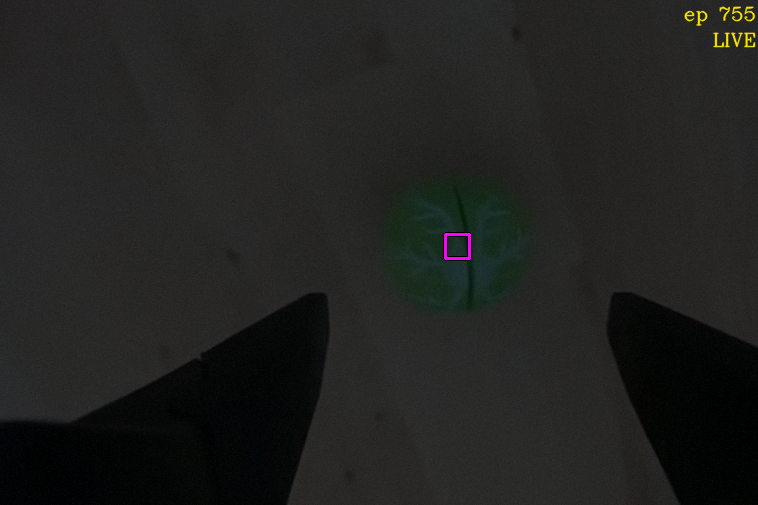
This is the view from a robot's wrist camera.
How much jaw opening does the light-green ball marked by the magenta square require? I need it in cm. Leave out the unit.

4.8

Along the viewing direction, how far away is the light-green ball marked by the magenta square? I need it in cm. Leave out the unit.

15.9

